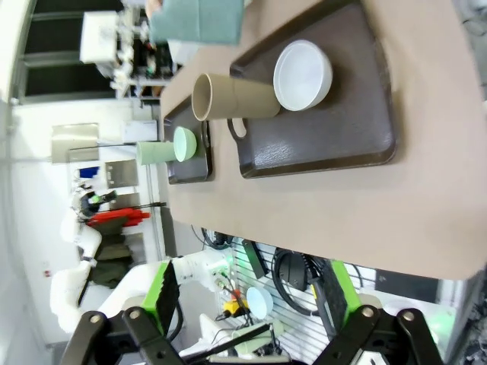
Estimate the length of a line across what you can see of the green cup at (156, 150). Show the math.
True size ≈ 7.4 cm
Edges: (156, 142), (156, 163)
Apparent size = 163 − 142 = 21 px
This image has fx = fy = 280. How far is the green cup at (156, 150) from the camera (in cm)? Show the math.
Depth = focal length × true size ÷ apparent size = 280 × 7.4 ÷ 21 = 98.7 cm
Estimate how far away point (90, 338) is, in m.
0.079
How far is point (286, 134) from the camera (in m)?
0.536
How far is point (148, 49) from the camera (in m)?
2.762
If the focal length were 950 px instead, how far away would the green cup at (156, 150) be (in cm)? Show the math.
Depth = focal length × true size ÷ apparent size = 950 × 7.4 ÷ 21 = 334.8 cm
